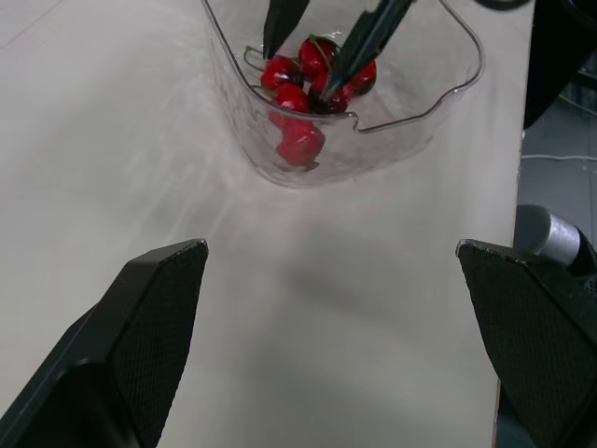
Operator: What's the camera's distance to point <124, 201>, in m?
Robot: Close to 0.221 m.
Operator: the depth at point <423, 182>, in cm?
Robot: It's about 26.3 cm away.
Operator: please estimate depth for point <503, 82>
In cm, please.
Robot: Roughly 33.3 cm.
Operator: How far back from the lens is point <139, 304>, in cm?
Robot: Depth: 6.3 cm.
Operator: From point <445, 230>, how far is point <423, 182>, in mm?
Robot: Straight line: 39 mm.
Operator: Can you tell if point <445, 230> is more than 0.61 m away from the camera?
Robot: No.
